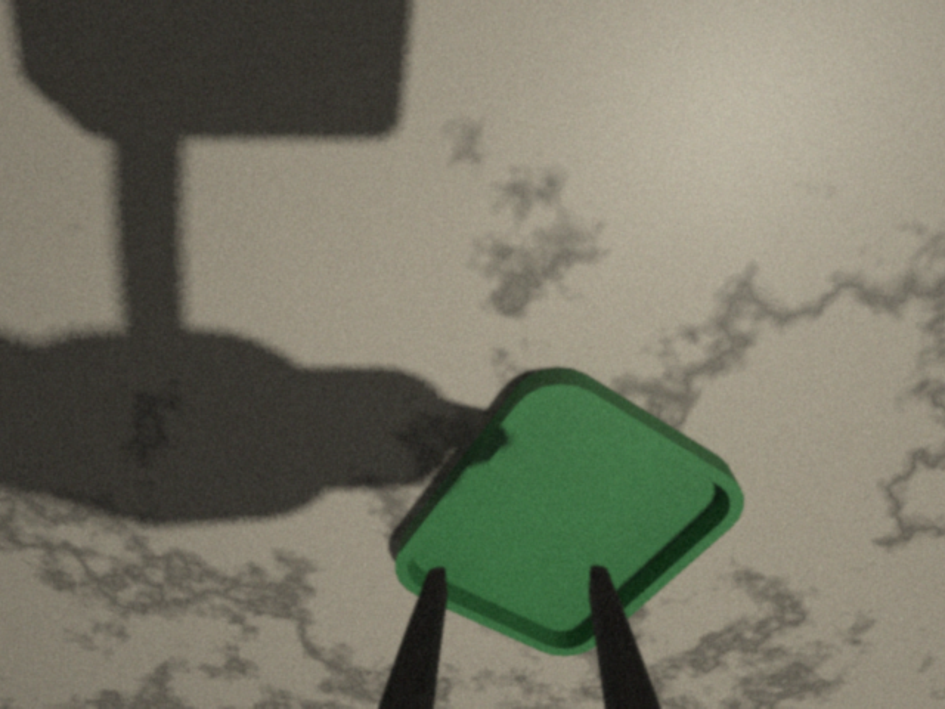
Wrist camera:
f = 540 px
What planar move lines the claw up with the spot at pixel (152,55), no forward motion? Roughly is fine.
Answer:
Left 81 mm, up 97 mm.
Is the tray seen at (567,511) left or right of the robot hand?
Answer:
Right.
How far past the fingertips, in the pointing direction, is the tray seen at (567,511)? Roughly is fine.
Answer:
58 mm.
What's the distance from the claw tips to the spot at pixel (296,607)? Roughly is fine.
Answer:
134 mm.
